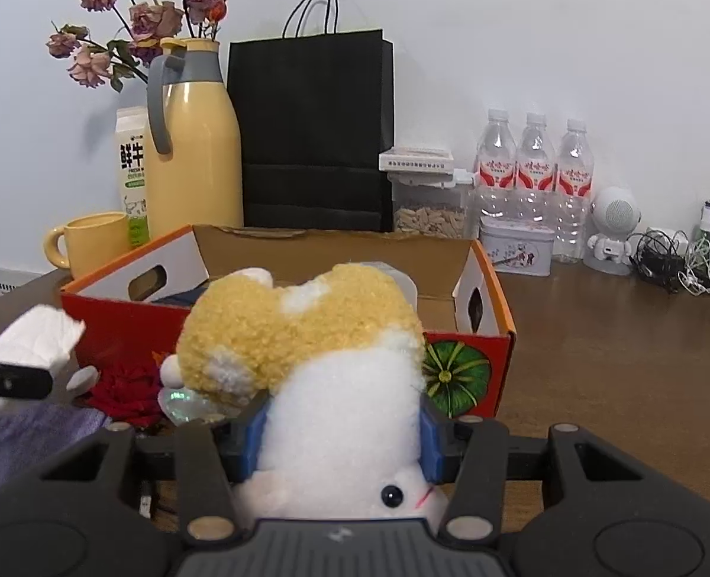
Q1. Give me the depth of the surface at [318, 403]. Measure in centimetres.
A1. Approx. 11.2 centimetres

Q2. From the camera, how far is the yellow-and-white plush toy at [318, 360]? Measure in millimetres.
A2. Approx. 126 millimetres

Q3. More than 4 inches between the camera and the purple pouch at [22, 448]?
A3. Yes

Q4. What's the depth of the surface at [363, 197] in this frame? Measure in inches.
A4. Approx. 24.0 inches

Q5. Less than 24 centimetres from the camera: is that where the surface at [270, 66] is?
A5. No

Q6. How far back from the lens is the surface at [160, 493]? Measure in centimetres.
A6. Approx. 20.3 centimetres

